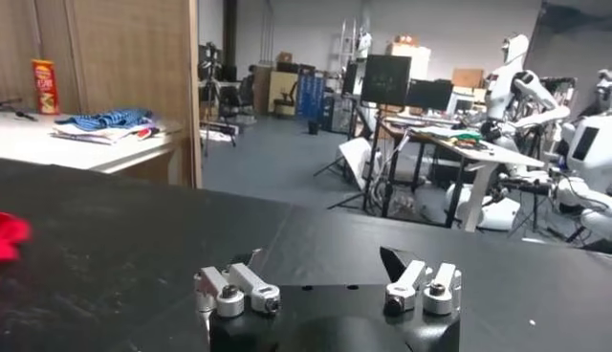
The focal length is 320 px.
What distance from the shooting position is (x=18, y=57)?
4.501 feet

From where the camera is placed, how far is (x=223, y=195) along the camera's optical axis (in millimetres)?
660

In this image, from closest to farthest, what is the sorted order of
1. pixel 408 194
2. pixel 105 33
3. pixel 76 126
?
pixel 76 126 → pixel 105 33 → pixel 408 194

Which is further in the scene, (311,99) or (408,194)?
(311,99)

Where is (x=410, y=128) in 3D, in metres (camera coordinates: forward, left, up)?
(2.162, -0.704, 0.362)

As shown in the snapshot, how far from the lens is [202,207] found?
0.595 meters

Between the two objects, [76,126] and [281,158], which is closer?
[76,126]

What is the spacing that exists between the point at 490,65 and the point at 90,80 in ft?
23.284

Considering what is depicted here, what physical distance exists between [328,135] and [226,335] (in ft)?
19.160

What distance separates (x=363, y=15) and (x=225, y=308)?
23.304 ft

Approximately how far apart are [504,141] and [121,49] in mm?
2430

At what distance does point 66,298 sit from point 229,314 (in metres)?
0.311

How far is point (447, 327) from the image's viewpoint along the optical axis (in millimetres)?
141

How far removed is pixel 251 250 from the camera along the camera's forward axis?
477mm

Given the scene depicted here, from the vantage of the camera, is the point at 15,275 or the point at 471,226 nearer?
the point at 15,275

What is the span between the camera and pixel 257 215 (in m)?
0.589

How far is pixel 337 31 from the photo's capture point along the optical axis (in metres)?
6.552

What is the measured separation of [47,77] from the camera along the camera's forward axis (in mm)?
1235

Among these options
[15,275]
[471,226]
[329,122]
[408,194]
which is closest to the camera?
[15,275]

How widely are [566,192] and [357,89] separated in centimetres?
197.5

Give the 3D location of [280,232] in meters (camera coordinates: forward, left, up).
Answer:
(0.535, 0.047, -0.087)

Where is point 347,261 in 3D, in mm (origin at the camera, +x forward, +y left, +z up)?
(473, -59, -120)

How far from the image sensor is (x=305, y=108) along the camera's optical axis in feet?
23.012
